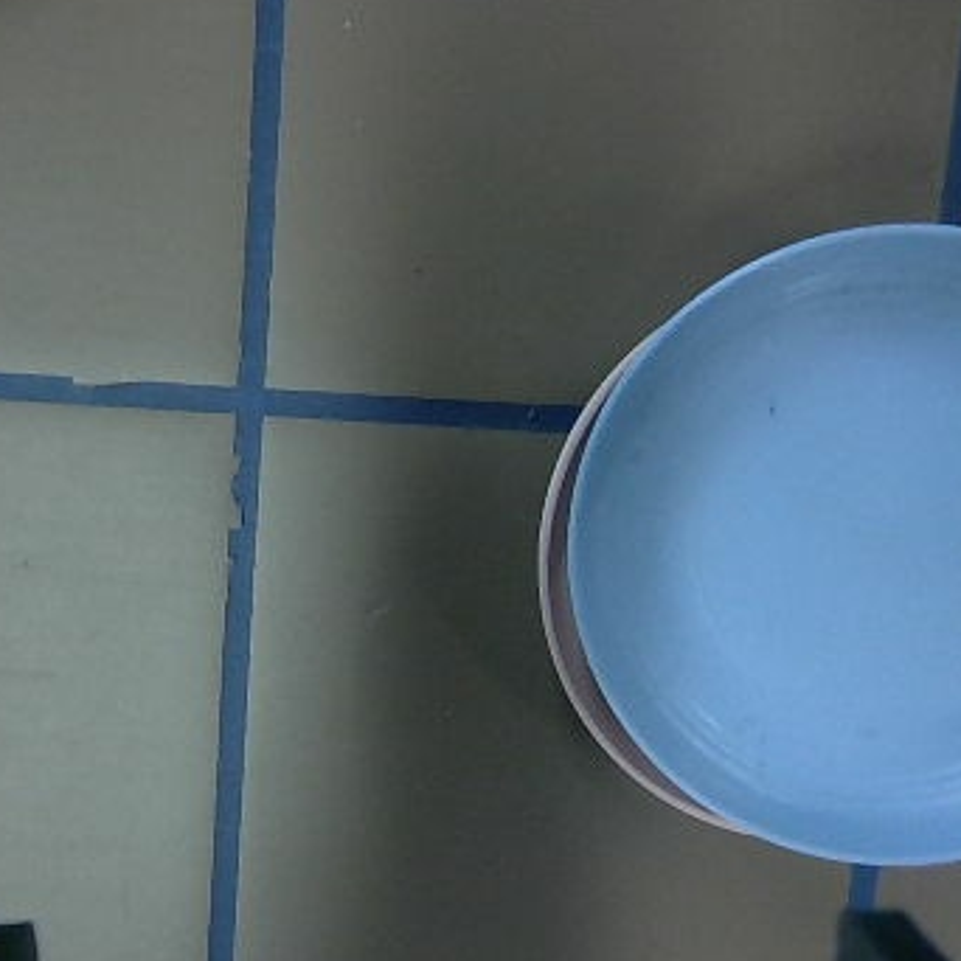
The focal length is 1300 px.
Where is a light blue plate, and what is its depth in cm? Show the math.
Pixel: (897, 501)
Opposite edges: (893, 229), (893, 861)
Span in the image = 861 - 229 = 632 px
Real span ≈ 21.4 cm
Distance from the camera = focal length × real span / span in the image = 1300 × 21.4 / 632 = 44.0 cm
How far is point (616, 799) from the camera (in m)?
0.49
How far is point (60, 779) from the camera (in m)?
0.49
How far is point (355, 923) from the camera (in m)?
0.50
